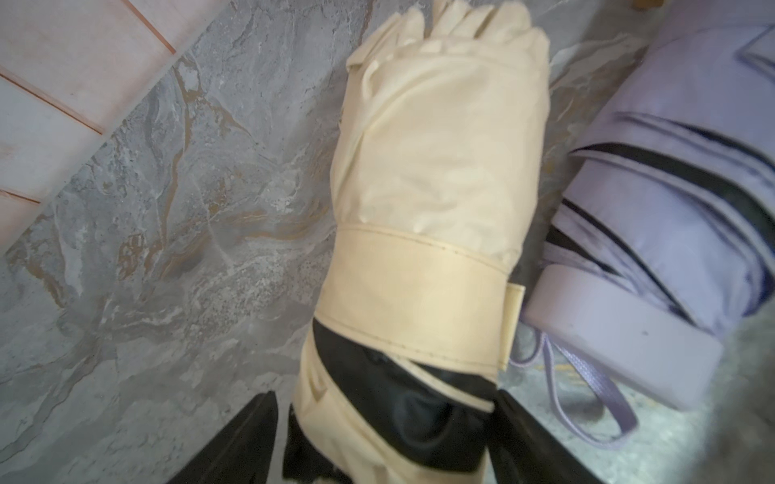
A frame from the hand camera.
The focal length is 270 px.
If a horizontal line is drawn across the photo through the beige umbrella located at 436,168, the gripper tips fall below it.
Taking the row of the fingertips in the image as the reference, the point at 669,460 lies below it.
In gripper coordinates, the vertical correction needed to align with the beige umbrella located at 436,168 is 73 millimeters up.
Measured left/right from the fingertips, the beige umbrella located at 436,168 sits 15 millimeters right.
